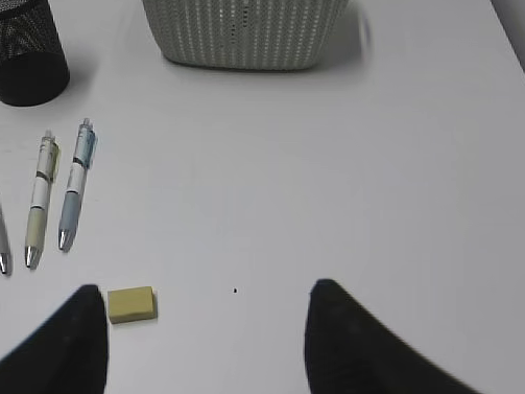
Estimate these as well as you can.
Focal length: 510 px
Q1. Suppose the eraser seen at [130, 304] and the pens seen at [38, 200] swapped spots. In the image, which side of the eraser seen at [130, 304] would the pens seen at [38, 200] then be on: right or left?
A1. right

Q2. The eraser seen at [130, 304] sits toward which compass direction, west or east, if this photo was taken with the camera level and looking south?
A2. east

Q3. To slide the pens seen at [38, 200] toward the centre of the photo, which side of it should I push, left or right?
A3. left

